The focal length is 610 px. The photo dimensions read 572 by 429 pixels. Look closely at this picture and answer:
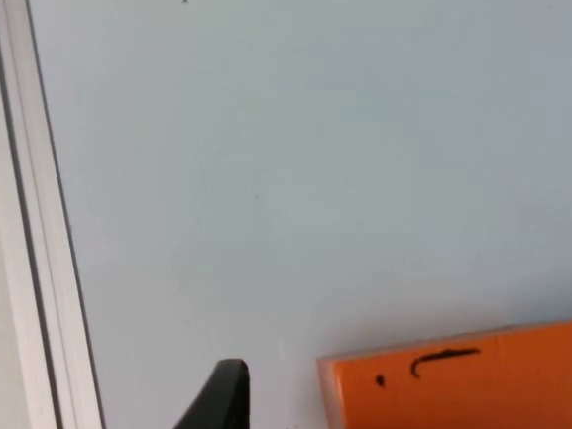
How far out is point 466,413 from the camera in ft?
0.335

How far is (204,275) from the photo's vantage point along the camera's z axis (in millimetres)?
162

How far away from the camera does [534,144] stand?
17.1cm

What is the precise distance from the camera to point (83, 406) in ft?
0.510

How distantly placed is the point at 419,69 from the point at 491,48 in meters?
0.022

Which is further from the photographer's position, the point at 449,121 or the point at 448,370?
the point at 449,121

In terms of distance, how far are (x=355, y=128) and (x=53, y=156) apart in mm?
85

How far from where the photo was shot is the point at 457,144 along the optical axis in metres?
0.171

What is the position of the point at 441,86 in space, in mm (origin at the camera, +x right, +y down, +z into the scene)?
(44, -36, 174)

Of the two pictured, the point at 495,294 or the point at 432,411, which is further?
the point at 495,294

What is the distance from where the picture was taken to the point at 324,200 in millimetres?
167

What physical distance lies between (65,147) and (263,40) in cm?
6.3

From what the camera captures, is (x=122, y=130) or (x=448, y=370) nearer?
(x=448, y=370)

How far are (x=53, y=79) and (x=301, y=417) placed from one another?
0.380ft

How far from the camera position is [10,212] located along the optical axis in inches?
6.66

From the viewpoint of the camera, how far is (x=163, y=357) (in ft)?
0.517

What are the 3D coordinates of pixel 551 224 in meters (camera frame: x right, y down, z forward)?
(0.072, 0.003, 0.166)

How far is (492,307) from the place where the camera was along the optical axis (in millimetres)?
161

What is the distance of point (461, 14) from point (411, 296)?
0.274 ft

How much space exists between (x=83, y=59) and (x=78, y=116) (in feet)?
0.056

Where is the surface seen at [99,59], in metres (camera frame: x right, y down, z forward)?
(-0.053, -0.044, 0.175)
